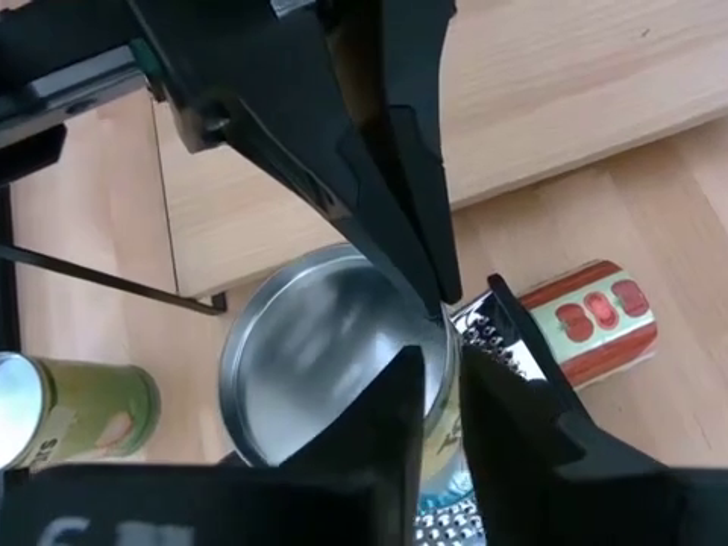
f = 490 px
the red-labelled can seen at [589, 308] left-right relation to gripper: right
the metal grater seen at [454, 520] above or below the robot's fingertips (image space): below
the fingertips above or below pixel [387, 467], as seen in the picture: above
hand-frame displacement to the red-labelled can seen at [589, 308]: right by 8.9 cm, down by 4.4 cm and forward by 13.1 cm
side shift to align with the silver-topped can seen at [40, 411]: left by 20.7 cm
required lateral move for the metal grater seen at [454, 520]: right
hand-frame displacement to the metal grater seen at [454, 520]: right by 1.9 cm, down by 13.7 cm and forward by 8.7 cm
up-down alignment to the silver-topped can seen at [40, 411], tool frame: down by 10.7 cm
